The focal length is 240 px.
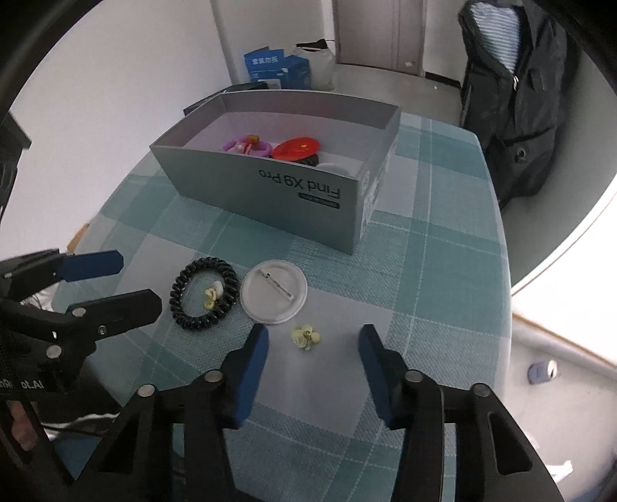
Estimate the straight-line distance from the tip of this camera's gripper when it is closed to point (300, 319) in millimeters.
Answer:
13

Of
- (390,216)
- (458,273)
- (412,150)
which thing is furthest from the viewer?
(412,150)

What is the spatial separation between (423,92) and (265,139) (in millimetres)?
1792

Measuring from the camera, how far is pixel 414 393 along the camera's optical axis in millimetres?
63

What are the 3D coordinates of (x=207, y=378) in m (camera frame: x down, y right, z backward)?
(0.038, -0.037, -0.069)

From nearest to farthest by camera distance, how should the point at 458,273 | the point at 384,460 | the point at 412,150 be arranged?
the point at 384,460
the point at 458,273
the point at 412,150

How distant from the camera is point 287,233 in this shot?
16.3 cm

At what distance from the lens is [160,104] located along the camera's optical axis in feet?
2.222

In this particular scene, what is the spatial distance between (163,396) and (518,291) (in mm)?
504

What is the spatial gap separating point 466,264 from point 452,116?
1.510 meters

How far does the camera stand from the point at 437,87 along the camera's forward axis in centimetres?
134.8

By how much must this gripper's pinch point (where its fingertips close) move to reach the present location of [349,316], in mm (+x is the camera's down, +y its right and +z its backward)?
(-9, 19, -2)

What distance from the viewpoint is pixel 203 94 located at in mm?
847

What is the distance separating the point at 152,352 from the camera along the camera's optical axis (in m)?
0.129

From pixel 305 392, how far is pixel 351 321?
47 millimetres

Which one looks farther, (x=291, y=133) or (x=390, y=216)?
(x=291, y=133)

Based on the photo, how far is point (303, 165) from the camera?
0.103 metres

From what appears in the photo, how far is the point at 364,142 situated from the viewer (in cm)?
17.3

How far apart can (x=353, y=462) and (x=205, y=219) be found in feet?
0.649

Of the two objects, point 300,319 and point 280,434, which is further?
point 300,319

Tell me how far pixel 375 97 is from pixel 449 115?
485mm

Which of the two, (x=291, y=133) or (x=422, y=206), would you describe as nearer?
(x=422, y=206)

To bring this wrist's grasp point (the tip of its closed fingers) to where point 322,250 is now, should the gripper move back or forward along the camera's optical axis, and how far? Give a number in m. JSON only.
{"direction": "forward", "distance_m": 0.024}

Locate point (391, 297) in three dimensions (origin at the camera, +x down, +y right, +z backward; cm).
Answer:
(1.7, 4.5, -13.3)

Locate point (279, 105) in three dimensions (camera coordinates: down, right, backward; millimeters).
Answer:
(-145, -32, -175)

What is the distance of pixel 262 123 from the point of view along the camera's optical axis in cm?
19.9

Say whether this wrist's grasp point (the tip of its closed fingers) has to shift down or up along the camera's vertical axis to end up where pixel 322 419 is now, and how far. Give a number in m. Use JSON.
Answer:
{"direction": "down", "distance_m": 0.042}
